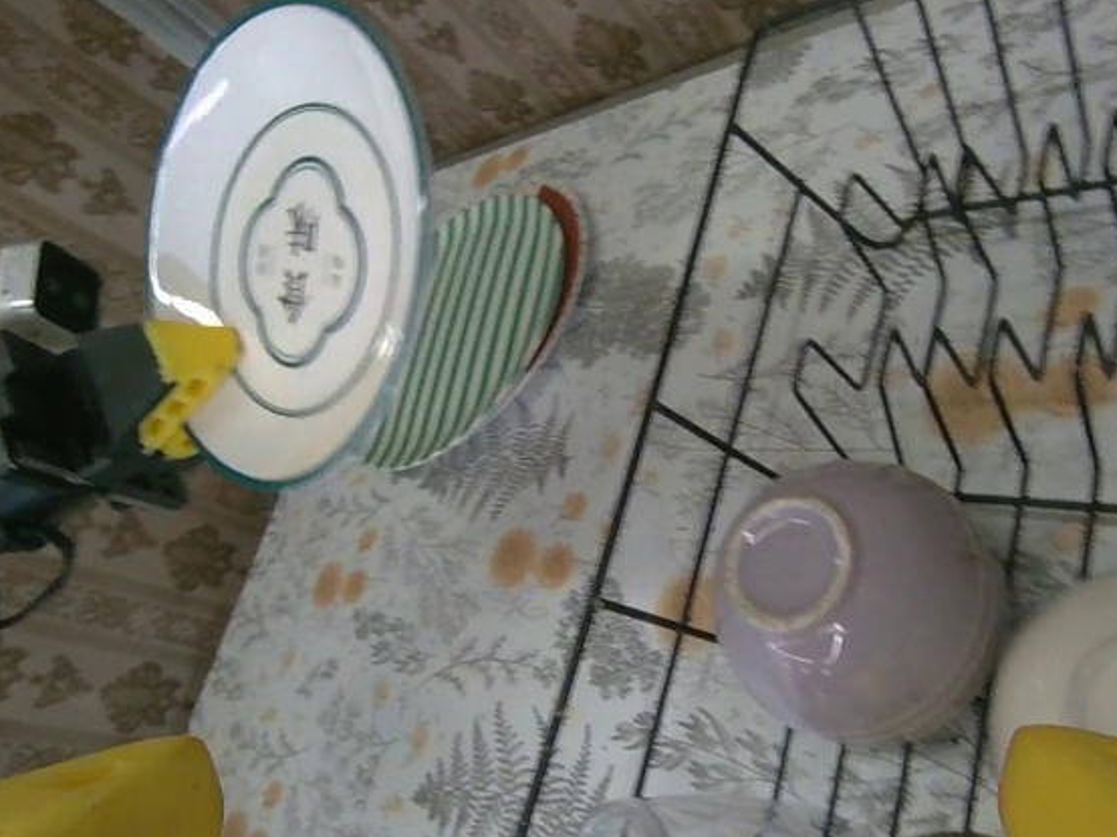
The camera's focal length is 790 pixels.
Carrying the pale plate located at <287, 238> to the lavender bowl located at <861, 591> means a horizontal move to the right in the frame.
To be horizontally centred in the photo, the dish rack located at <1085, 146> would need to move left.
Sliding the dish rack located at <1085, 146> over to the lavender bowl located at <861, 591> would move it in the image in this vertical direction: down.
